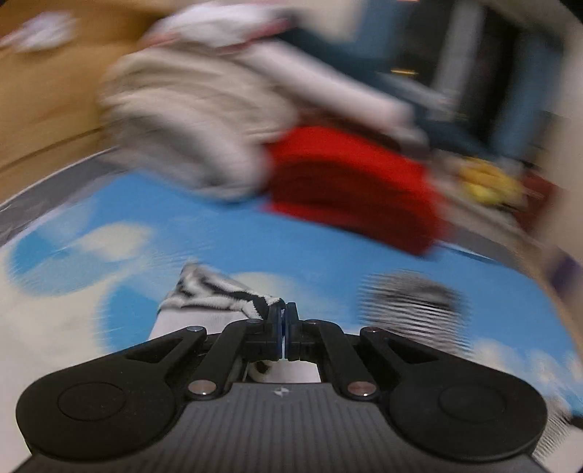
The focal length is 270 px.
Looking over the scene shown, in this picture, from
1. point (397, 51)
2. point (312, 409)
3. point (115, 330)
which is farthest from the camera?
point (397, 51)

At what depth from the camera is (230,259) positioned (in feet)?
1.84

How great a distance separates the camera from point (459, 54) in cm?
133.3

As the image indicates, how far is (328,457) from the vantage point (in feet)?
0.13

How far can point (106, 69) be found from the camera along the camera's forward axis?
58.5cm

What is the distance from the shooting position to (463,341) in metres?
0.52

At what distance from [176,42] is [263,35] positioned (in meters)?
0.26

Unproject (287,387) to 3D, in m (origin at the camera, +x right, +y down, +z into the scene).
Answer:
(0.001, 0.036, 0.061)

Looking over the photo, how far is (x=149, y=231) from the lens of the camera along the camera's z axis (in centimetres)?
55.5

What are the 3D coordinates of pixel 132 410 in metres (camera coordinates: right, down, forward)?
(-0.034, 0.038, 0.046)

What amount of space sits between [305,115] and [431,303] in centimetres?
61.2

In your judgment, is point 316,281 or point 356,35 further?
point 356,35

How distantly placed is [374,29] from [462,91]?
0.86m

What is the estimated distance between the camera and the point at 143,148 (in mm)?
710

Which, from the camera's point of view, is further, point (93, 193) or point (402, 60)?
point (402, 60)

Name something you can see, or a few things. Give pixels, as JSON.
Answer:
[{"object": "striped cuff", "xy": [215, 290]}]

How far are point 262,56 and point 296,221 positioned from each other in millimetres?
513

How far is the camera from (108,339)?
32.9 centimetres
